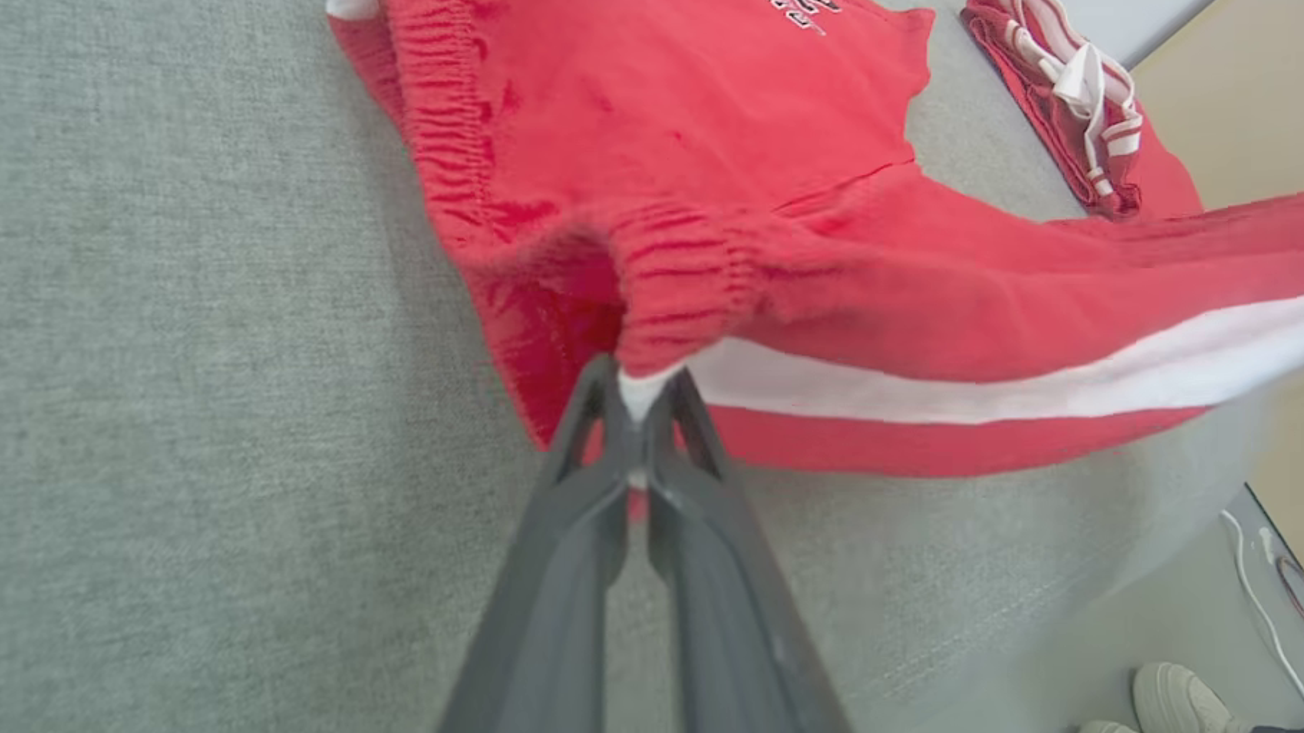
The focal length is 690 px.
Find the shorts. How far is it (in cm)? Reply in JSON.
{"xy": [696, 141], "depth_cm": 22.0}
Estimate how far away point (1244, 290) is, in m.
0.189
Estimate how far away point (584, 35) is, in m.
0.223
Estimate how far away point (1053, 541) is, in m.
0.266
